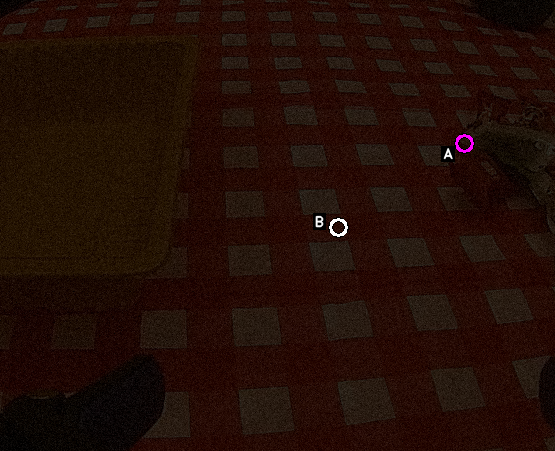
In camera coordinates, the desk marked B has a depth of 0.41m.
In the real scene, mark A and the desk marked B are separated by 0.15m, point to point.
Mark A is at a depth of 0.47m.
